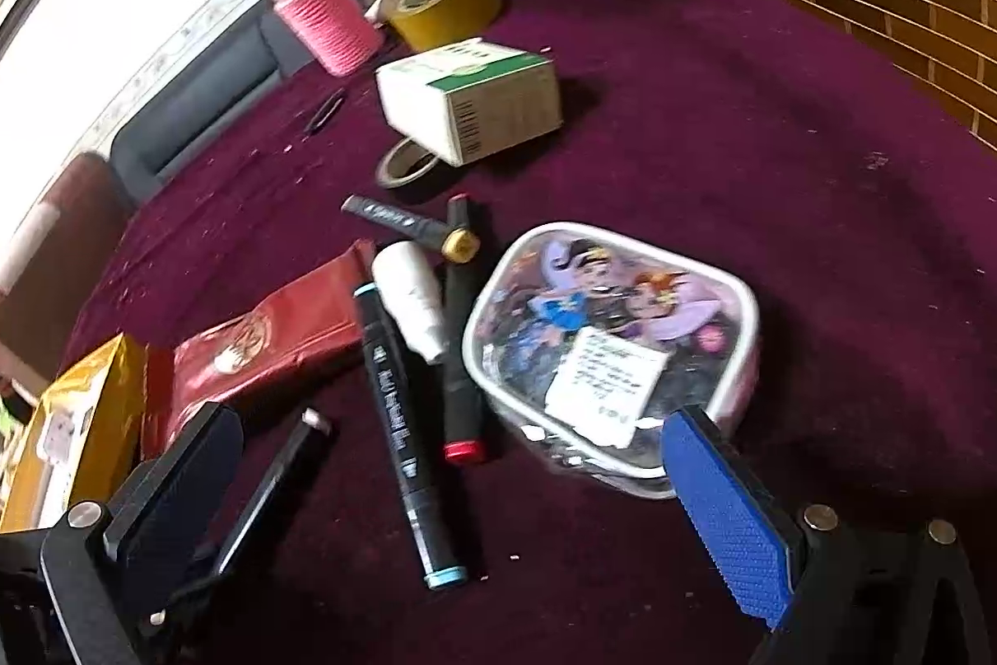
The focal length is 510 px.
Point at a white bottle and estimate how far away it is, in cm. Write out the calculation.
Location: (406, 280)
Opposite edges: (390, 313), (440, 293)
Span in pixels = sqrt((440 - 390)^2 + (313 - 293)^2) = 54 px
Real span: about 2.5 cm
Depth = focal length * real span / span in pixels = 510 * 2.5 / 54 = 23.6 cm
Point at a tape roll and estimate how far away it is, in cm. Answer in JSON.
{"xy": [451, 1], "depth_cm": 42.5}
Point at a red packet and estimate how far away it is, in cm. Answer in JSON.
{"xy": [300, 332], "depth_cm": 25.6}
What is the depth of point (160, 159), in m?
1.576
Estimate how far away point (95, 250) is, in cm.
153.1
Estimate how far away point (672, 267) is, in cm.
15.3
